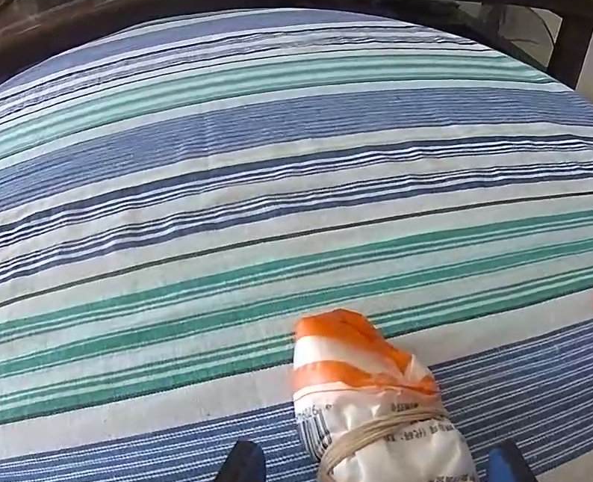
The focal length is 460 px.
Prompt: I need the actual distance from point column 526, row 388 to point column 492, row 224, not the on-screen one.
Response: ~0.089 metres.

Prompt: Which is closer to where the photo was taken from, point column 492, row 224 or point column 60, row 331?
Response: Point column 60, row 331.

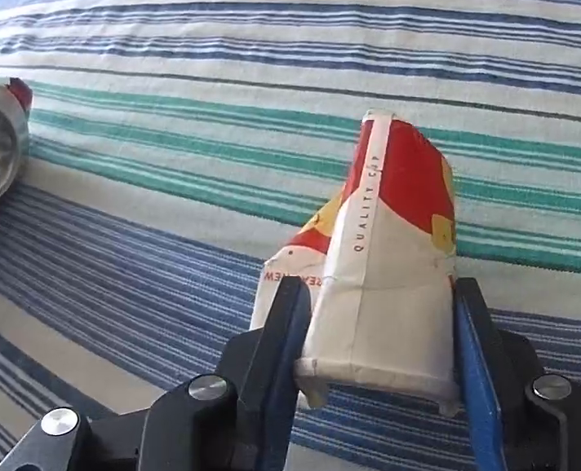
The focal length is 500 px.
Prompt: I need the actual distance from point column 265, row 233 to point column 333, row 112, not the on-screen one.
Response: ~0.057 metres.

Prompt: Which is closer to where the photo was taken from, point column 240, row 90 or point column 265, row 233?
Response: Point column 265, row 233.

